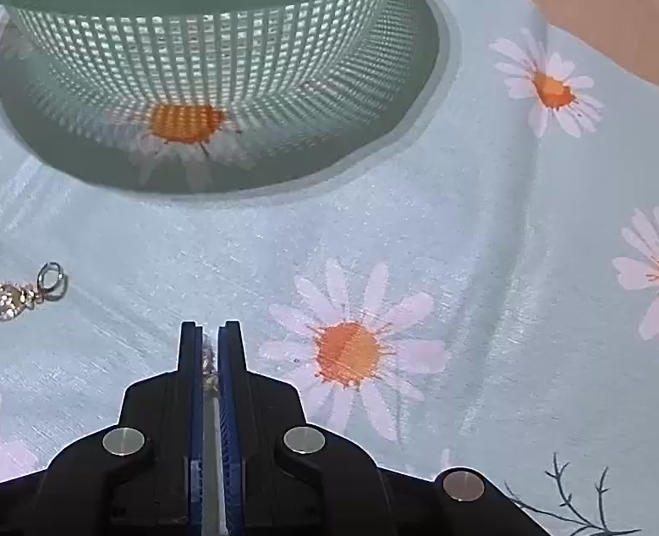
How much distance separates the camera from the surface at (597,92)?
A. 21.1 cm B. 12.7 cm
A
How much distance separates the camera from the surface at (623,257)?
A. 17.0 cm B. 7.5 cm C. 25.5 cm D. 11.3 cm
A
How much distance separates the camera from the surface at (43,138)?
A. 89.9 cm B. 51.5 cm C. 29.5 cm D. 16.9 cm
D
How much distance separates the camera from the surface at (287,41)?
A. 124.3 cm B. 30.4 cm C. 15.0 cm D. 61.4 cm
C
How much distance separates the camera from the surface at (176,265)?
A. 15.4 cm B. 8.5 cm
A
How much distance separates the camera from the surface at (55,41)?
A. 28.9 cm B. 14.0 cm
B
